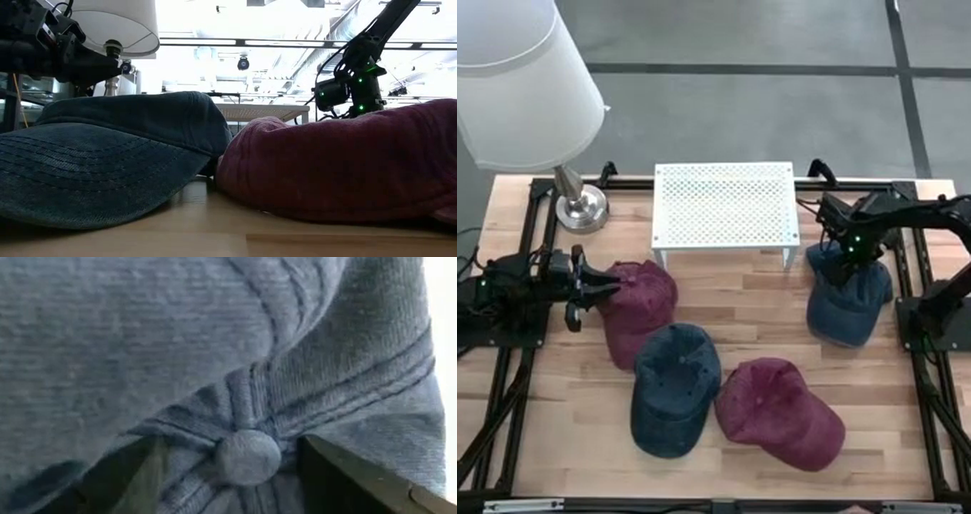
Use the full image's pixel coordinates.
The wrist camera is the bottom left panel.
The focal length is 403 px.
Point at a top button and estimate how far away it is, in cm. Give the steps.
Pixel: (247, 455)
Endpoints: (216, 457), (281, 457)
Apparent span = 281 − 216 = 65 px
Actual span ≈ 1.7 cm
Depth = focal length × actual span / apparent span = 403 × 1.7 / 65 = 10.5 cm
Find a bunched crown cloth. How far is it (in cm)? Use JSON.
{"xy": [200, 474], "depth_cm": 10.3}
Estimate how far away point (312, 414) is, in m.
0.103
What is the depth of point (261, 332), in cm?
8.5
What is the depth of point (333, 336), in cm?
10.2
